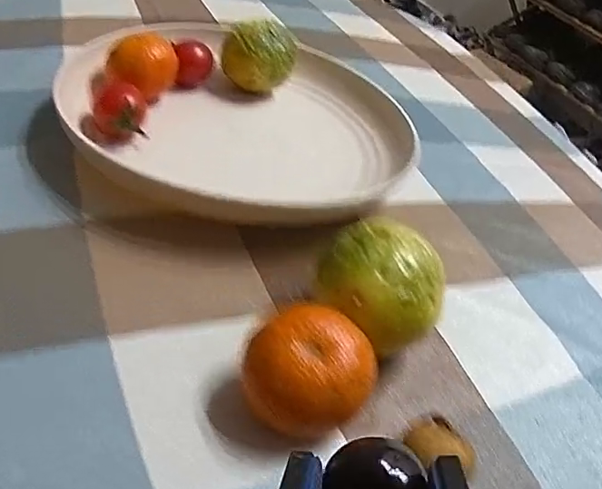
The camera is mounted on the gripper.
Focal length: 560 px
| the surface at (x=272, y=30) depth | 0.322 meters. |
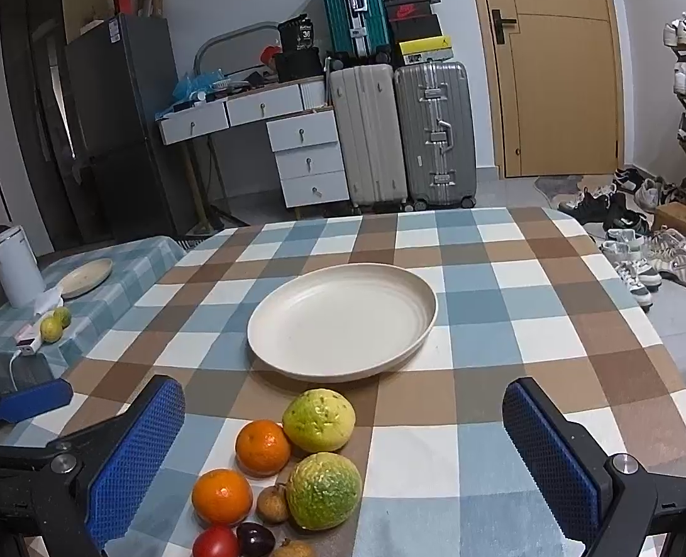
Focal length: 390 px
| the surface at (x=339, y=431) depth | 0.256 meters. |
